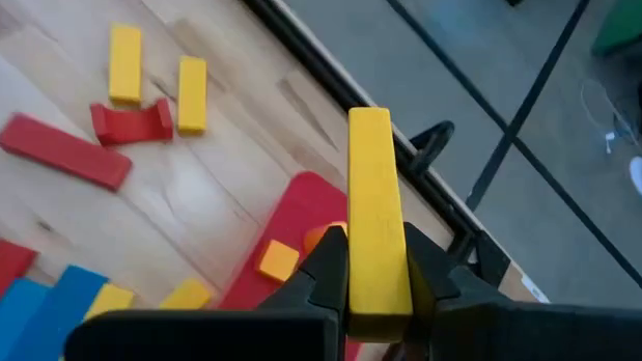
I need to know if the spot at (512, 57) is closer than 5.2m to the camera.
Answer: yes
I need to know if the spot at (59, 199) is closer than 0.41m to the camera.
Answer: yes
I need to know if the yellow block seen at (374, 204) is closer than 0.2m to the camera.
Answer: yes
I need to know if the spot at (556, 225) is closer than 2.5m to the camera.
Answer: yes
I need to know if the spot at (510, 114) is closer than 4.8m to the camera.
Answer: yes
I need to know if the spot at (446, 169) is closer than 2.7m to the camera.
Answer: yes
